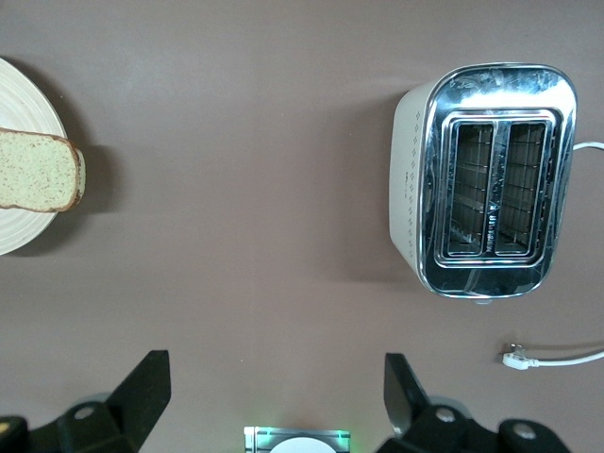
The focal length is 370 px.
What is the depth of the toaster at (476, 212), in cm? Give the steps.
Actual size ~ 24.5 cm
Edge pixels: (470, 297), (488, 64)
Size in pixels = sqrt((488 - 470)**2 + (297 - 64)**2) = 234 px
Distance from the camera = focal length * actual size / size in pixels = 370 * 24.5 / 234 = 38.7 cm
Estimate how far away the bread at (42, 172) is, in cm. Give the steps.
Actual size ~ 11.3 cm
Edge pixels: (42, 134), (42, 211)
Size in pixels = 211 - 134 = 77 px
Distance from the camera = focal length * actual size / size in pixels = 370 * 11.3 / 77 = 54.3 cm
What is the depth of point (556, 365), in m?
0.62
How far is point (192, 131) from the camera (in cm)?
54.6
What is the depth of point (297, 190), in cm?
56.5
